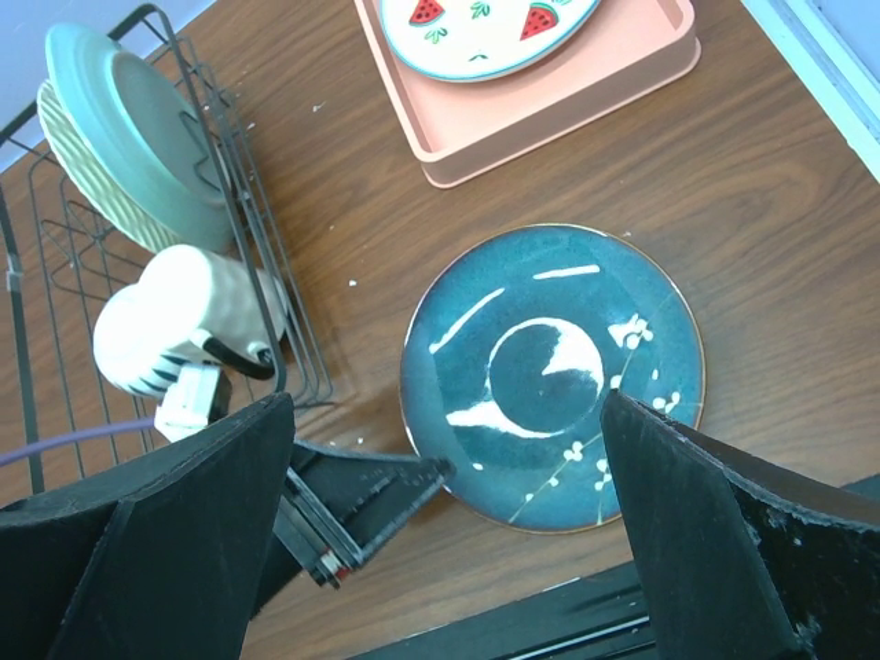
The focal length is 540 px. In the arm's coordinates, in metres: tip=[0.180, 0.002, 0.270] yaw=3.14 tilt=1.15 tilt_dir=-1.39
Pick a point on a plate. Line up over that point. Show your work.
Plate: at (547, 316)
Where the gripper would land: (585, 441)
Gap right in the picture ≈ -0.021 m
Gap up in the picture ≈ 0.091 m
Picture right, in the arm's axes = (cos(yaw), sin(yaw)) = (cos(3.14), sin(3.14)) = (-1.000, 0.002)
Picture up, in the arm's axes = (-sin(yaw), cos(yaw)) = (-0.002, -1.000)
Move = gap right × picture right + gap up × picture up = -0.021 × (-1.000, 0.002) + 0.091 × (-0.002, -1.000) = (0.021, -0.091) m
Target = tip + move = (0.180, 0.002) + (0.021, -0.091) = (0.201, -0.089) m
Length of the move = √(0.021² + (-0.091)²) = 0.093 m
Already lined up (within 0.02 m)? 0.093 ≥ 0.02, so no
